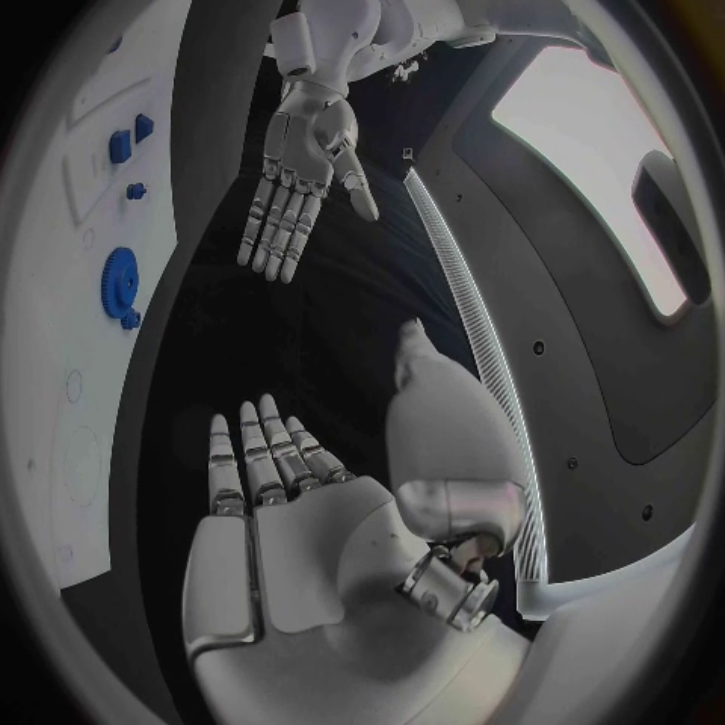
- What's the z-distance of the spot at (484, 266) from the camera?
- The depth is 1.335m.
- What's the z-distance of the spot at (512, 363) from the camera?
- The depth is 1.092m.
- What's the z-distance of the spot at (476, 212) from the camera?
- The depth is 1.399m.
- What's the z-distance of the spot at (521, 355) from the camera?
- The depth is 1.045m.
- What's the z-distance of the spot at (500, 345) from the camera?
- The depth is 1.179m.
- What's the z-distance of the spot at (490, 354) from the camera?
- The depth is 1.194m.
